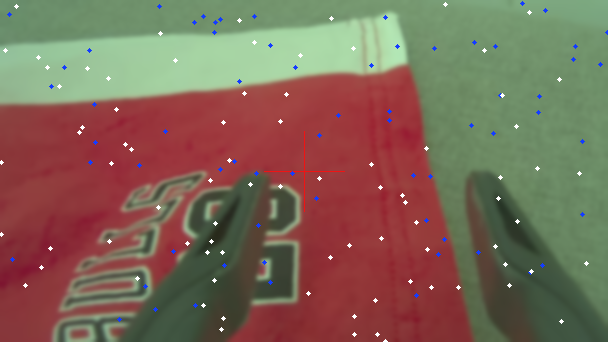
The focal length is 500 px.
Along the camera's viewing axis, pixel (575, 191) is 16.1 centimetres out.
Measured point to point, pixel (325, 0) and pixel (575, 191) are 16.4 centimetres apart.
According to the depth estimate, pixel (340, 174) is 18.2 centimetres from the camera.
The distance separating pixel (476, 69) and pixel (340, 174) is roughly 8.3 centimetres.
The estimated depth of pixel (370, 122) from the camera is 19.6 centimetres.
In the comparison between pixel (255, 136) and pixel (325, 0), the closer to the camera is pixel (255, 136).
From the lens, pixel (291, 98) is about 21.2 centimetres away.
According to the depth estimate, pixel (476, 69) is 21.0 centimetres from the camera.
